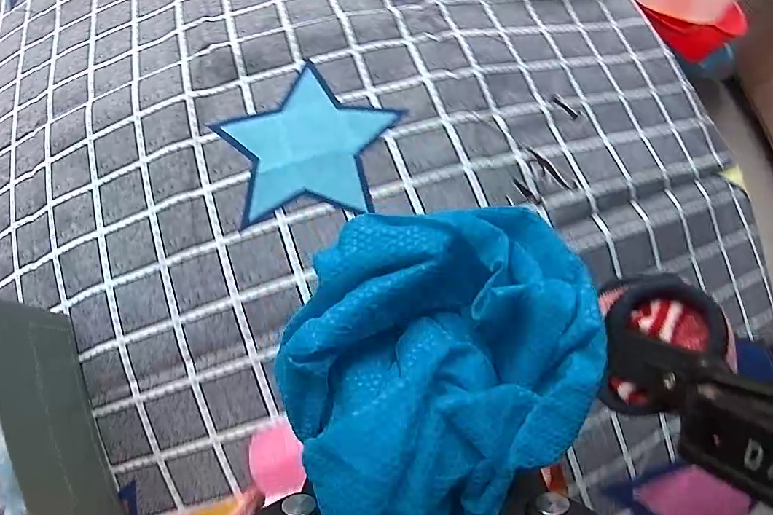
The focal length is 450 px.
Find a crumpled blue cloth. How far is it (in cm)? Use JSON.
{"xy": [442, 394], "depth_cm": 7.2}
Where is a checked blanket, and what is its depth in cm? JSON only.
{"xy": [140, 102], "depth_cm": 25.2}
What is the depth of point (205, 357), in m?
0.248
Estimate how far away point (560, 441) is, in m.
0.076
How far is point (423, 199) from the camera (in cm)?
28.6
